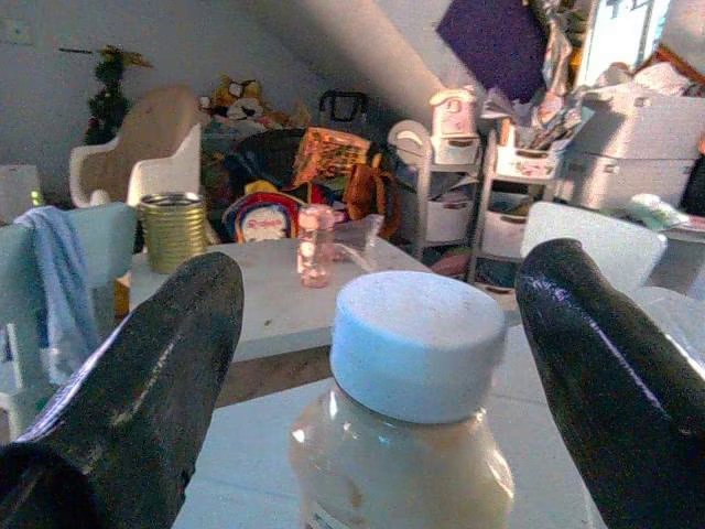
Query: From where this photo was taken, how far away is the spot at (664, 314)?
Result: Its depth is about 16.7 inches.
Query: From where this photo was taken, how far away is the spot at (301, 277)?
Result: Its depth is about 40.3 inches.
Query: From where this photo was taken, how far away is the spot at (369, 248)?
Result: Its depth is about 46.9 inches.
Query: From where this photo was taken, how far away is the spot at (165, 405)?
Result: Its depth is about 2.5 inches.
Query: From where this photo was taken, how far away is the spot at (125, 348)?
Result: Its depth is about 2.5 inches.
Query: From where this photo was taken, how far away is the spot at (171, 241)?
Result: Its depth is about 40.0 inches.
